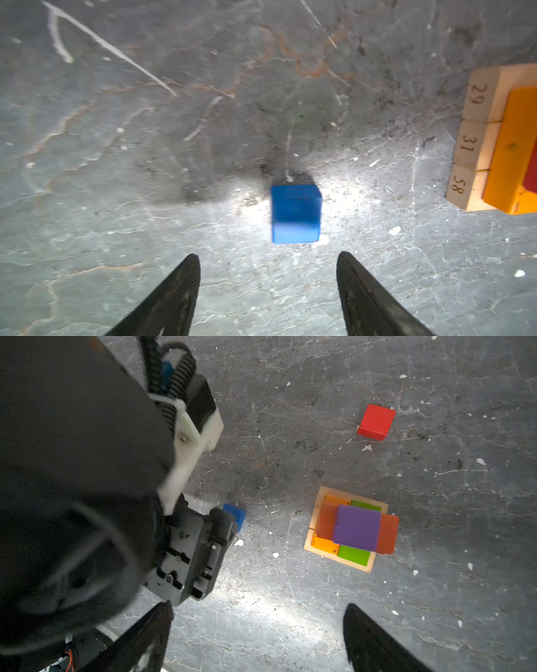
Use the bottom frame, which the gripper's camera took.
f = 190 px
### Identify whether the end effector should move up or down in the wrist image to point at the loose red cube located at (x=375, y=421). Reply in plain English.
It's up.

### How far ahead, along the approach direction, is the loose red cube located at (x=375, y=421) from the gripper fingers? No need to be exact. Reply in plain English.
Something like 7 inches.

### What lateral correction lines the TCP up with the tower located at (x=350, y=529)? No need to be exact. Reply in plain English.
Roughly 3 inches to the right for the tower located at (x=350, y=529).

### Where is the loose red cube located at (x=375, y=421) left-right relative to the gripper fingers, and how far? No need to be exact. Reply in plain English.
5 inches to the right to line up with the loose red cube located at (x=375, y=421).

